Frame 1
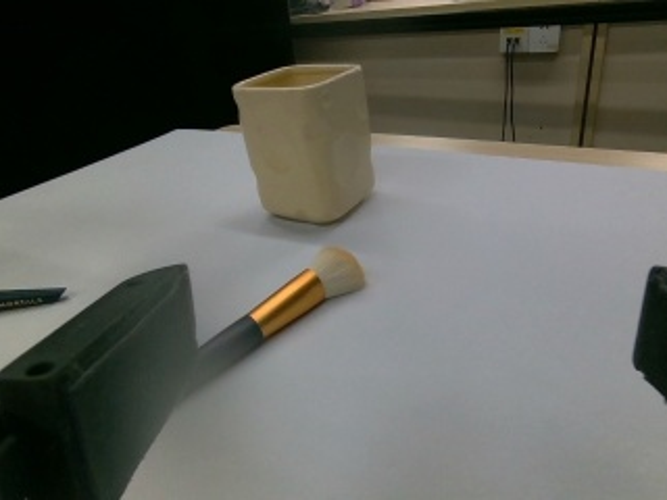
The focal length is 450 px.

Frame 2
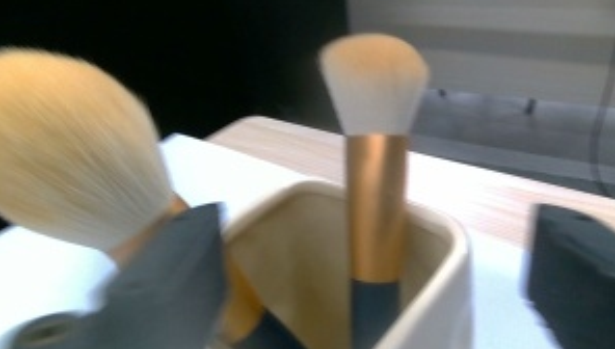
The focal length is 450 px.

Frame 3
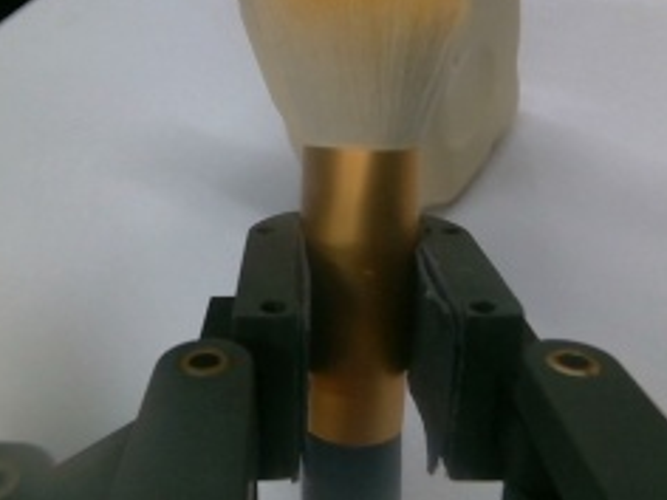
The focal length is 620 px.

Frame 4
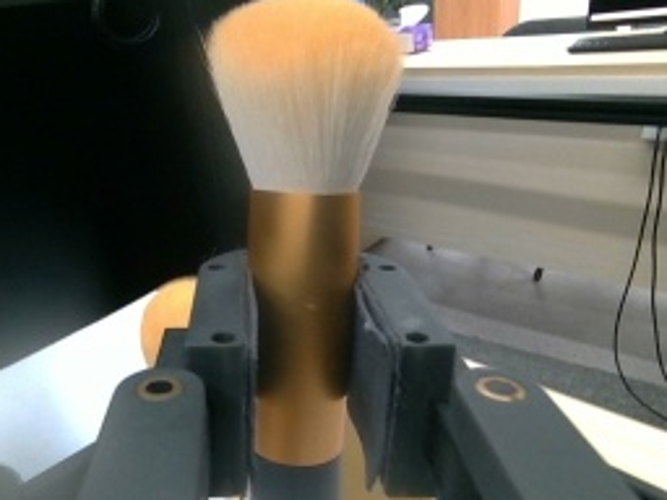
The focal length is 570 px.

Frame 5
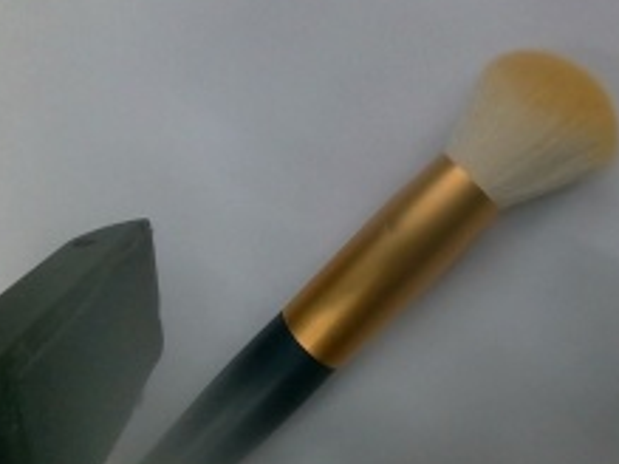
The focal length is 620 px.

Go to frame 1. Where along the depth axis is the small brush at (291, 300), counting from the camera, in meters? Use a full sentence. The small brush at (291, 300) lies at roughly 0.263 metres from the camera.
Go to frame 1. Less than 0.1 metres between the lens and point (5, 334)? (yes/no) no
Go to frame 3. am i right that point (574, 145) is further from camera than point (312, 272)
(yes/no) yes
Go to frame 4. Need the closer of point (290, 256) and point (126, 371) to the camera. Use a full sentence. Looking at point (290, 256) and point (126, 371), what sits nearer the lens is point (290, 256).
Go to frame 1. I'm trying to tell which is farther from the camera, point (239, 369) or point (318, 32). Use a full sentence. Of point (239, 369) and point (318, 32), the camera is farther from point (318, 32).
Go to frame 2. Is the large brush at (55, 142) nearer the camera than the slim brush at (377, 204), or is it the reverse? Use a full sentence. In the depth comparison of the large brush at (55, 142) and the slim brush at (377, 204), the closer one is the large brush.
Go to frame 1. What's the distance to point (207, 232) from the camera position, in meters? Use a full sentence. The estimated depth of point (207, 232) from the camera is 0.393 metres.
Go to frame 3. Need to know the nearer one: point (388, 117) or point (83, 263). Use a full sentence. Of point (83, 263) and point (388, 117), the one nearer the lens is point (388, 117).
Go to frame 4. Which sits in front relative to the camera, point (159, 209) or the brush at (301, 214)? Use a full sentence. Weighing point (159, 209) against the brush at (301, 214) for camera distance, the nearer is the brush at (301, 214).
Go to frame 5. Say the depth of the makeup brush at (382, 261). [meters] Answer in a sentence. The distance from the camera to the makeup brush at (382, 261) comes out to 0.119 metres.
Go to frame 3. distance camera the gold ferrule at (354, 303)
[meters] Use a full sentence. Along the camera's viewing axis, the gold ferrule at (354, 303) is 0.084 metres out.
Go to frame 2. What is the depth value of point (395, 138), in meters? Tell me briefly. Point (395, 138) appears at a camera distance of 0.135 metres.
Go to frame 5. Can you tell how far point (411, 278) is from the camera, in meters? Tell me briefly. Point (411, 278) lies at roughly 0.120 metres from the camera.
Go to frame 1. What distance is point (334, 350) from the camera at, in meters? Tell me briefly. The camera sees point (334, 350) at a depth of 0.245 metres.
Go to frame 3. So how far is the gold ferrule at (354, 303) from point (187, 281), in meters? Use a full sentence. The real-world distance between the gold ferrule at (354, 303) and point (187, 281) is approximately 0.190 metres.
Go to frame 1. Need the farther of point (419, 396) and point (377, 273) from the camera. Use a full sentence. Of point (419, 396) and point (377, 273), the one with the larger depth is point (377, 273).
